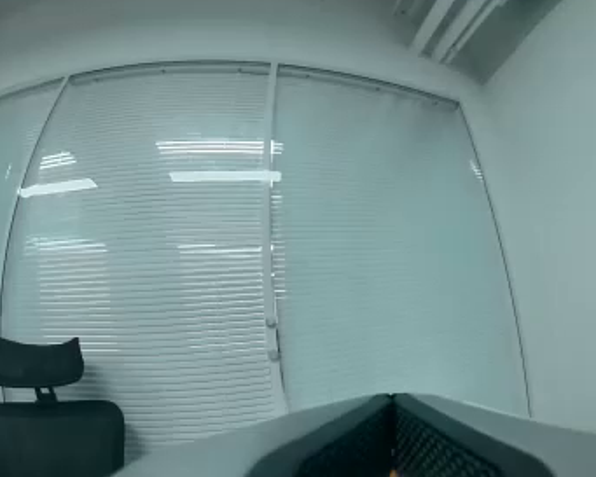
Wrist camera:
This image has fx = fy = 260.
<question>What's the depth of the spot at pixel (x=205, y=219) in this frame? (in inches)</question>
<answer>36.8</answer>
<question>How far apart are the spot at pixel (x=205, y=219) and the spot at pixel (x=392, y=76) in real space, point to point? (in inches)</question>
<answer>42.4</answer>
<question>Please tell me the depth of the spot at pixel (x=392, y=76) as seen from the camera. (in inches)</question>
<answer>45.1</answer>
<question>Under 100 inches from the camera, the spot at pixel (x=465, y=154)? Answer yes or no.</question>
<answer>yes</answer>
<question>In this picture, how far from the camera is the spot at pixel (x=467, y=268)? (in inches)</question>
<answer>36.0</answer>
<question>I want to know how far the spot at pixel (x=471, y=196) is from the camera. (in inches)</question>
<answer>39.6</answer>
